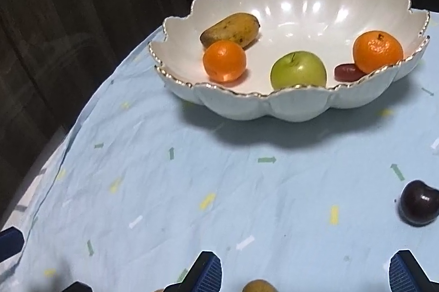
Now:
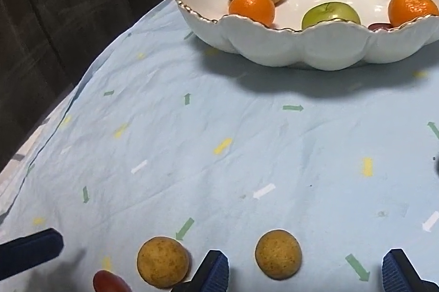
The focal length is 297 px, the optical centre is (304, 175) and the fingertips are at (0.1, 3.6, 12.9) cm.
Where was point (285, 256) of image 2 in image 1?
out of view
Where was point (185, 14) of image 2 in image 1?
[161, 76]
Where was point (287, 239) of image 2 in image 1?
[266, 288]
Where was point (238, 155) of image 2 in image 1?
[222, 210]
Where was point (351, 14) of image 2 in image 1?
[316, 64]
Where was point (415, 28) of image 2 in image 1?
[374, 80]
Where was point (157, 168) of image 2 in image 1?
[152, 223]
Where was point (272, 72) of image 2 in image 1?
[246, 124]
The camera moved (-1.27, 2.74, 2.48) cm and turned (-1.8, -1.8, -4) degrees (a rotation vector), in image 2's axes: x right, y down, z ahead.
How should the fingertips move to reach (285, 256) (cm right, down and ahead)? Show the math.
In image 1: out of view, so can't triangulate
Estimated depth ≈ 13.0 cm
Right of the camera = (x − centre x) × depth ÷ focal length = (285 − 304) × 13.0 ÷ 297 = -0.8 cm
Down from the camera = (y − centre y) × depth ÷ focal length = (256 − 175) × 13.0 ÷ 297 = 3.5 cm
From the fingertips = (right, down, depth) − fingertips = (-0.8, 3.5, 13.0) − (0.1, 3.6, 12.9) = (-0.9, -0.1, 0.1) cm
Between the fingers? yes
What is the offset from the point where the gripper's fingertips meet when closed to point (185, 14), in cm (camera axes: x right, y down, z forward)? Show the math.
In image 1: (161, 76)
Lens distortion: too large to triangulate
Estimated depth ≈ 18.5 cm
Right of the camera ≈ -8.9 cm
Down from the camera ≈ -12.1 cm
From the fingertips = (right, down, depth) − fingertips = (-8.9, -12.1, 18.5) − (0.1, 3.6, 12.9) = (-9.0, -15.7, 5.6) cm
Between the fingers? no
